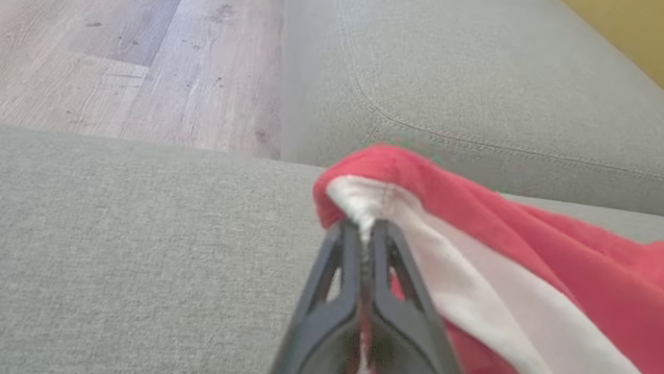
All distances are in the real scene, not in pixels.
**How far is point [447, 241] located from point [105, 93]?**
approx. 39.8in

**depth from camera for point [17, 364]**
approx. 7.2in

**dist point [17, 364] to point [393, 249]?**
approx. 6.3in

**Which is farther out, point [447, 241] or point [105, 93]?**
point [105, 93]

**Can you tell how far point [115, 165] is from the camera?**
approx. 11.5in

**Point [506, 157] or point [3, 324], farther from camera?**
point [506, 157]

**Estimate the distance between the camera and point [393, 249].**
approx. 3.7in

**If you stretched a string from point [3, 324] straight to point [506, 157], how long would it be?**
approx. 17.5in

